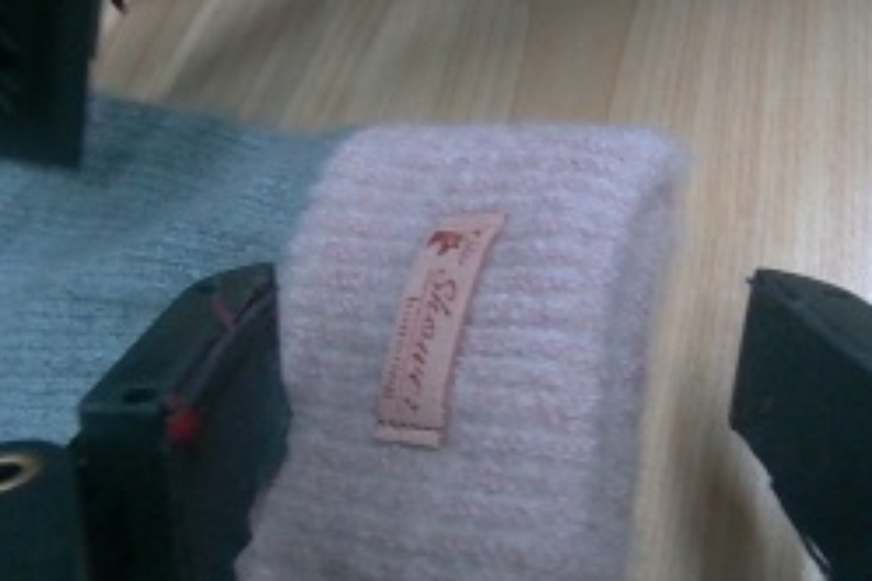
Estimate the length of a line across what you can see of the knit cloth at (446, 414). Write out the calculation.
Real size ≈ 5.0 cm
Edges: (292, 397), (634, 435)
Size in the image = √((634 − 292)² + (435 − 397)²) = 344 px
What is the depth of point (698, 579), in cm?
10.6
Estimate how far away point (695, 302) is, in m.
0.127
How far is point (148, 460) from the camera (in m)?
0.068
